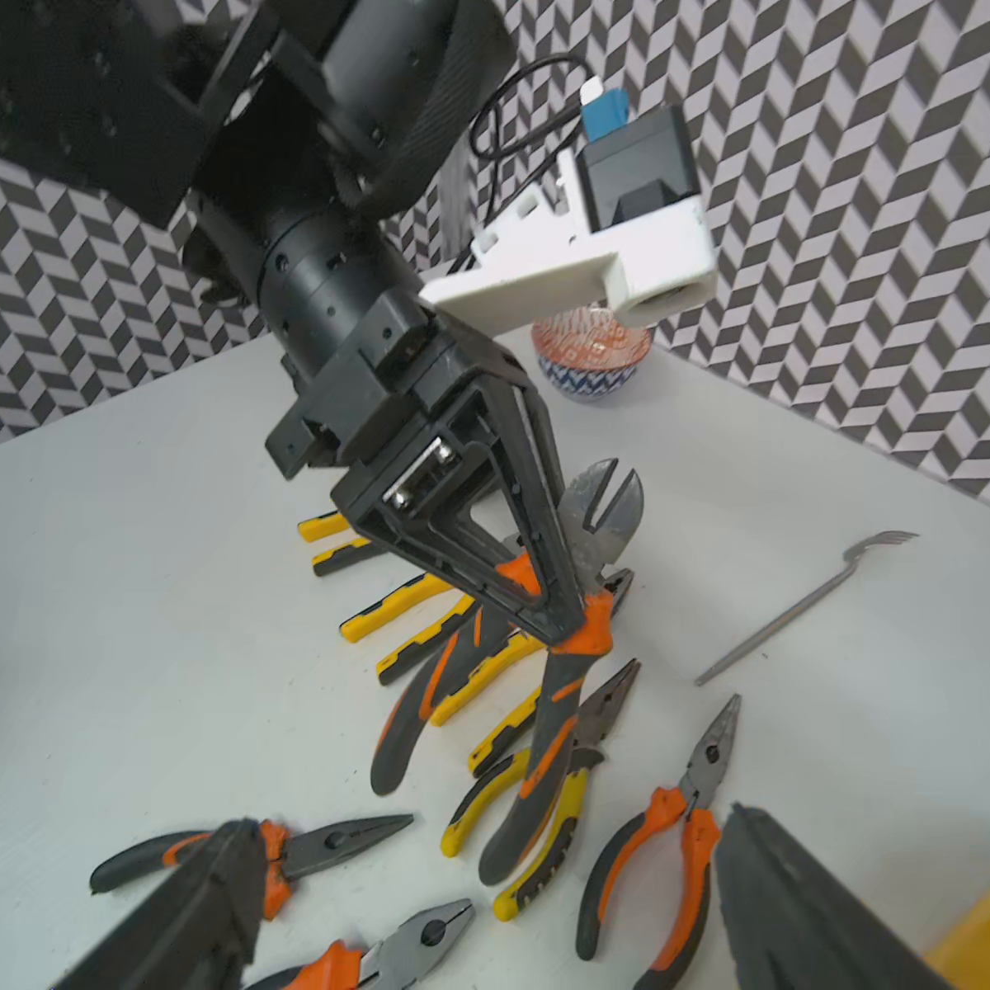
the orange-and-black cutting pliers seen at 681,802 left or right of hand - right
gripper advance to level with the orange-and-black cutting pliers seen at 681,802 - 0.143 m
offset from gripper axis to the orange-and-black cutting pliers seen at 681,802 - 0.119 m to the right, then 0.174 m down
